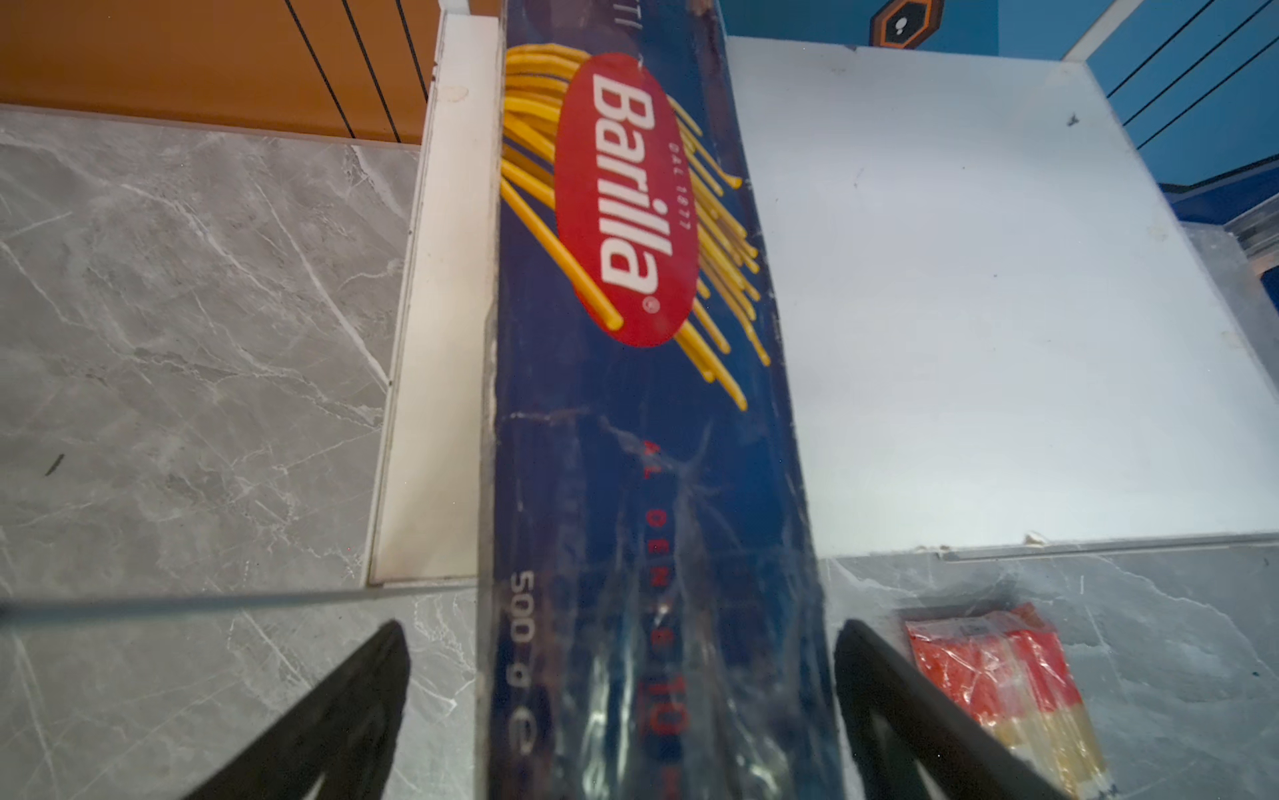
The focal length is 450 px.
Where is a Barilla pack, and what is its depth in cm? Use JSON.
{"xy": [659, 673], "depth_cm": 6.8}
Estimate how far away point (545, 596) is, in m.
0.072
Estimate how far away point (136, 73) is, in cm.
33.9
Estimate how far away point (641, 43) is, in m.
0.127
